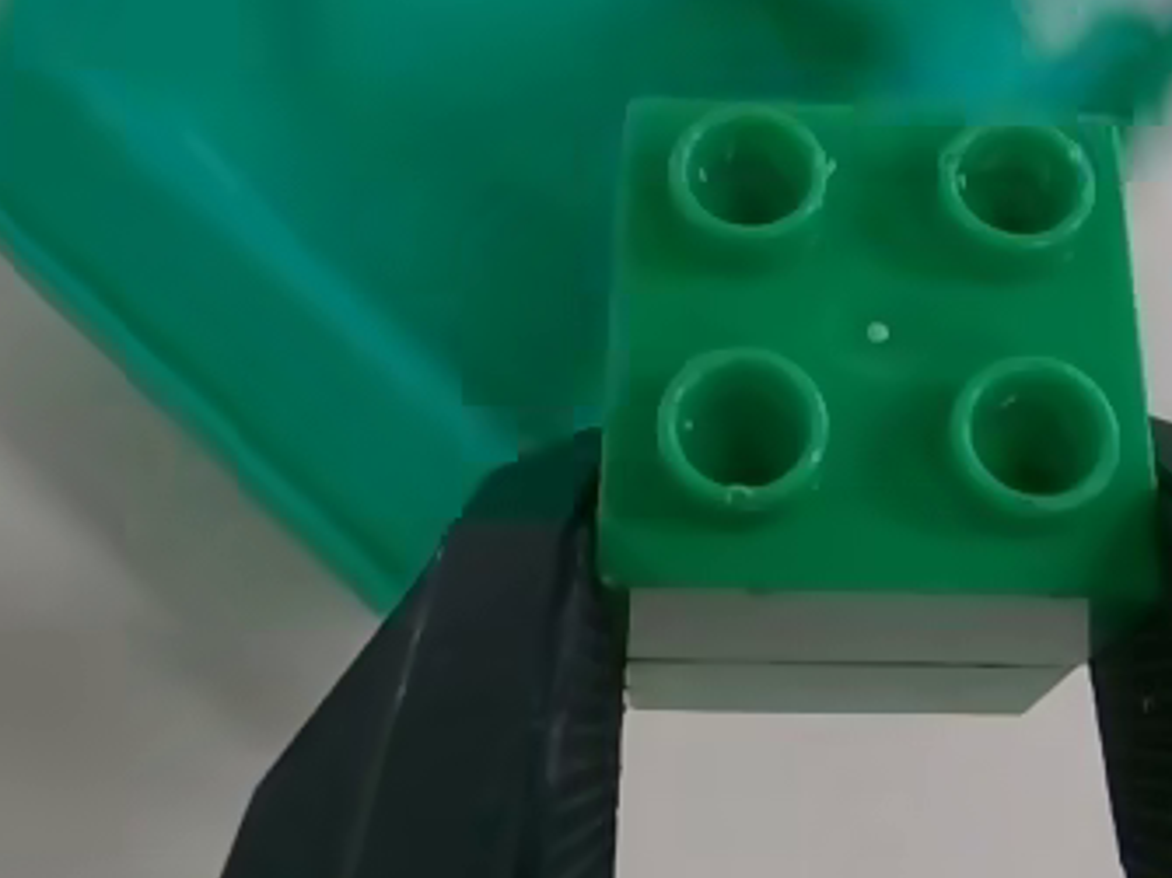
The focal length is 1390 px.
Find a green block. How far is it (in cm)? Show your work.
Location: (876, 404)
Endpoints: (609, 341), (1137, 357)
Apparent span = √((1137 − 609)² + (357 − 341)²) = 528 px
Actual span ≈ 3.2 cm
Distance = focal length × actual span ÷ apparent span = 1390 × 3.2 ÷ 528 = 8.4 cm
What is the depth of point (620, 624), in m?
0.08
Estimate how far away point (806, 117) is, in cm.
9.1
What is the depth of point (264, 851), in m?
0.06
